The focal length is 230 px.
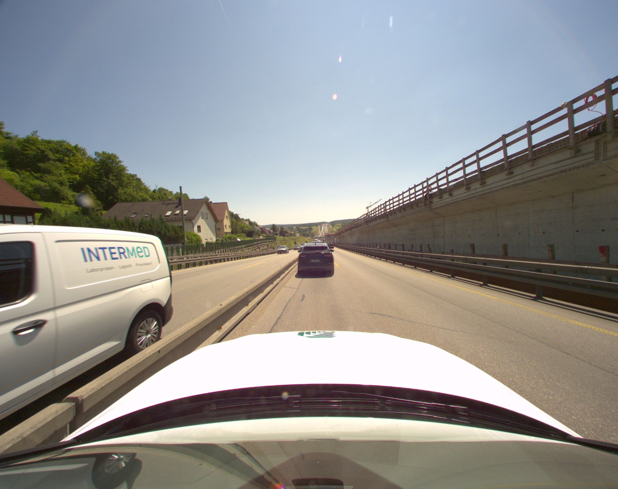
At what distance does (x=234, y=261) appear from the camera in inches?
948

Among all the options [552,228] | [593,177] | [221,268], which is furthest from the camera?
[221,268]

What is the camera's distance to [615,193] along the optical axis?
738cm

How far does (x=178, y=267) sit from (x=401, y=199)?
21524 millimetres

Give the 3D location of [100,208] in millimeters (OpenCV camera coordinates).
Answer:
(-30100, -4835, 32692)

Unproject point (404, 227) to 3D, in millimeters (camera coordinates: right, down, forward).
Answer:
(9753, -1626, 24638)

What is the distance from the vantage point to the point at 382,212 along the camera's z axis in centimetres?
2884

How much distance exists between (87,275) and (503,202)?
1505 centimetres

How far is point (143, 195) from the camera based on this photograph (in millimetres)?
60598

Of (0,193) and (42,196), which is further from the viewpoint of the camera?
(42,196)

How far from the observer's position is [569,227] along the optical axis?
344 inches

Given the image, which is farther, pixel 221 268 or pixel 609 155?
pixel 221 268

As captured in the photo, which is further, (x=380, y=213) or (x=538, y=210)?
(x=380, y=213)

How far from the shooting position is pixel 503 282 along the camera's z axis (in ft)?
27.2

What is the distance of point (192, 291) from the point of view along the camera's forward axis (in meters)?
4.54

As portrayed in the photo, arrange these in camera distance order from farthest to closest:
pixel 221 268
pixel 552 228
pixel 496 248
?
pixel 221 268, pixel 496 248, pixel 552 228

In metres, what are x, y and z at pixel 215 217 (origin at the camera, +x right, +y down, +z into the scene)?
(-22.52, -5.84, 53.00)

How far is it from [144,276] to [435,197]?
17.4 metres

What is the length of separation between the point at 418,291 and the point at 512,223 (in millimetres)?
8028

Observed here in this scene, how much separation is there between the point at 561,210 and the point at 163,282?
13.3m

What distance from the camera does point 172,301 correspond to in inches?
153

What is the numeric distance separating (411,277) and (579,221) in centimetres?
607

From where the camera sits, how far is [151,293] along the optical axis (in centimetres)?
338
